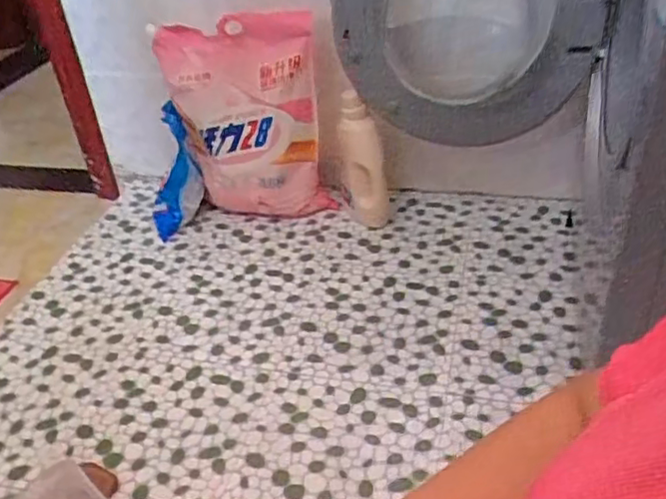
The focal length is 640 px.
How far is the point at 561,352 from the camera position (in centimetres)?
112.6

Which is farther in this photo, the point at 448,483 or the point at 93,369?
the point at 93,369

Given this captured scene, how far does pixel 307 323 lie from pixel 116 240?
0.59m

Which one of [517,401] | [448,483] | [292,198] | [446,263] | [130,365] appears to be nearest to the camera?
[448,483]

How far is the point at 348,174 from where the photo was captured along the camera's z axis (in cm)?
149.8

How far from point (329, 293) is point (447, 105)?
1.467 ft

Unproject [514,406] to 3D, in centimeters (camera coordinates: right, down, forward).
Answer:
(29.7, 25.7, 104.3)

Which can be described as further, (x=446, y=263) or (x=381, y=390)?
(x=446, y=263)

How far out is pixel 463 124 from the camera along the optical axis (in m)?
1.30

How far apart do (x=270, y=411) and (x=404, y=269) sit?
458 mm

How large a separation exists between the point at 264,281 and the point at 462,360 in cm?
46.2

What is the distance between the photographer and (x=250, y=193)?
153.1 centimetres

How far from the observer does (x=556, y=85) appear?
128.9 centimetres

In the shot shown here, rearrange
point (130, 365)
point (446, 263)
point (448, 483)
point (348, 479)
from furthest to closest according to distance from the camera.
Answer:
1. point (446, 263)
2. point (130, 365)
3. point (348, 479)
4. point (448, 483)

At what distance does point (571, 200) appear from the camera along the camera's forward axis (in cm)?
153.6

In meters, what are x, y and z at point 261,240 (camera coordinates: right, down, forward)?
(-0.169, -0.022, 1.504)

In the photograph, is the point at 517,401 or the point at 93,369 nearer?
the point at 517,401

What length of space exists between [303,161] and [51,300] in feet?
2.07

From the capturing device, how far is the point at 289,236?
59.47 inches

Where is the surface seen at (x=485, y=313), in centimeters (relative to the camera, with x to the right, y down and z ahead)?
(29.7, 12.5, 124.3)

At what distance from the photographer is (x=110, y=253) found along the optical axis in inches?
59.15

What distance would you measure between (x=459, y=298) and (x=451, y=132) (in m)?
0.35

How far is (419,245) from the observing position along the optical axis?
1.45 meters
